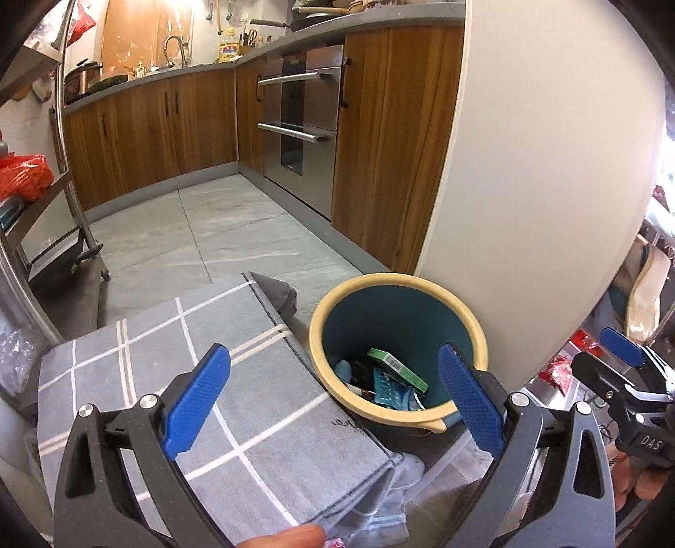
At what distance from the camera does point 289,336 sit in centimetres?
37.0

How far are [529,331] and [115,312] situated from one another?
1082 mm

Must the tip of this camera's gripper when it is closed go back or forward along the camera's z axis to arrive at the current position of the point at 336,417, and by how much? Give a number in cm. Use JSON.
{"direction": "forward", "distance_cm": 14.7}

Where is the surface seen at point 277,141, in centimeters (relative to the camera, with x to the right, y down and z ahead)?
(-25.1, -59.6, 101.6)

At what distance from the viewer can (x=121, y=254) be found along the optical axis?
85.8 centimetres

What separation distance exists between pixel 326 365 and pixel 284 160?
37.48 inches

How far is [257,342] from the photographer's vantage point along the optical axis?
0.358 meters

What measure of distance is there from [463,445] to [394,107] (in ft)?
2.543

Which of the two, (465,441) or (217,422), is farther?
(465,441)

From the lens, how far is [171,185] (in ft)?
4.390

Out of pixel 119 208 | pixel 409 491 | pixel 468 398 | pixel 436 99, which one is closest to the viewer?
pixel 468 398

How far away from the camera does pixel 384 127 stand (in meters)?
0.544

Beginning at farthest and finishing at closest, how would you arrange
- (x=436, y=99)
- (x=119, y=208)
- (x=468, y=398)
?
(x=119, y=208)
(x=436, y=99)
(x=468, y=398)

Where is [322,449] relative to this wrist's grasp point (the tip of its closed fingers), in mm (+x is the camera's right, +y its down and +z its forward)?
(-14, 160, 115)

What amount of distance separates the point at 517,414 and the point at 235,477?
0.942ft

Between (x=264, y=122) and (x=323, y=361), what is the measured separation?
3.817 feet

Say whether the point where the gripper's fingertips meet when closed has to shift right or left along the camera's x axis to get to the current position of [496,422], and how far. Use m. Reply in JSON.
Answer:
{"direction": "right", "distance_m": 0.050}

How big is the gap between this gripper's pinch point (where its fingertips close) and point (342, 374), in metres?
0.393

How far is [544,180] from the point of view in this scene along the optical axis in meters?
0.237

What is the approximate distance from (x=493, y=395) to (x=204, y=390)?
10.2 cm

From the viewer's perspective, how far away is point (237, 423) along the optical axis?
261 mm

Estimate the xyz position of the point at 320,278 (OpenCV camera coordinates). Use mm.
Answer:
(-45, 4, 833)

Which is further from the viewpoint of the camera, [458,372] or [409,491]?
[409,491]

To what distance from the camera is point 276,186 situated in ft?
3.872

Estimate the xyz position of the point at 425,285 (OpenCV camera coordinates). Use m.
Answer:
(0.155, 0.014, 0.427)

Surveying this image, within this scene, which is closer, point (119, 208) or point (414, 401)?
point (414, 401)

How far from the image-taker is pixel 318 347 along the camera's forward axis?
0.321 meters
